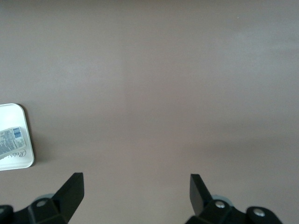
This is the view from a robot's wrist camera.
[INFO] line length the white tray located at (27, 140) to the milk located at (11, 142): 45 millimetres.
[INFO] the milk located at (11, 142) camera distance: 560 millimetres.
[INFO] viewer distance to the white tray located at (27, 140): 596 millimetres.
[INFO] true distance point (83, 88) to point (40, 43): 193 millimetres.
